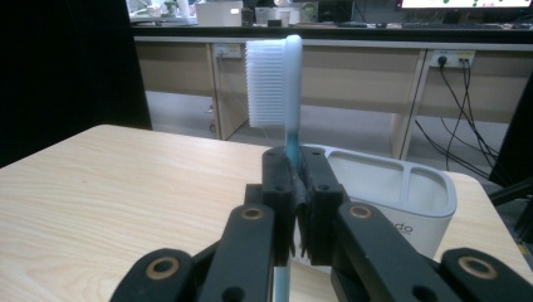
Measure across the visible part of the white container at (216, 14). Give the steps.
True size ≈ 25.4 cm
Edges: (196, 13), (240, 13)
Size in pixels = 240 − 196 = 44 px
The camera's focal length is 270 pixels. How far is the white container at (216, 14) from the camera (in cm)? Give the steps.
Depth = focal length × true size / size in pixels = 270 × 25.4 / 44 = 155.9 cm
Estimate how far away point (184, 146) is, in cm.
54.8
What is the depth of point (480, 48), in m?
1.15
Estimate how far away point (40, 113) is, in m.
1.20
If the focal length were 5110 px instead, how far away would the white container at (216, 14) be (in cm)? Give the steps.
Depth = focal length × true size / size in pixels = 5110 × 25.4 / 44 = 2949.9 cm
